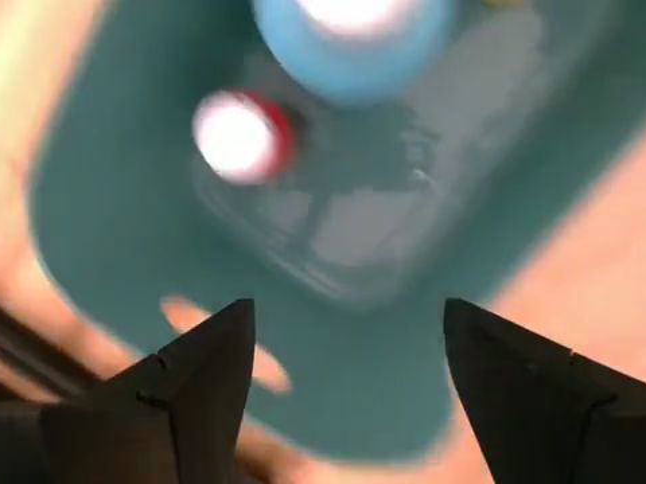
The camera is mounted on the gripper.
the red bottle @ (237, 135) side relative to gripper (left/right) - left
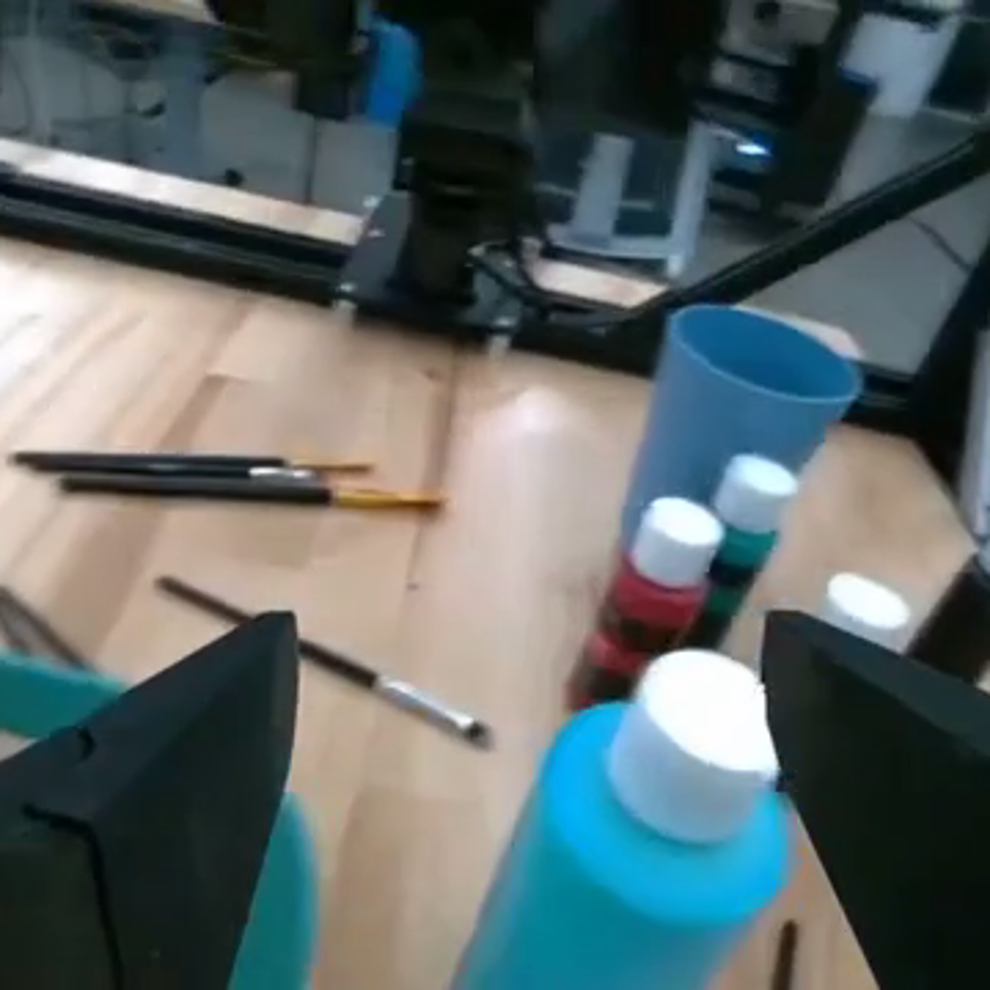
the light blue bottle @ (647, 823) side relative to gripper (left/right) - right
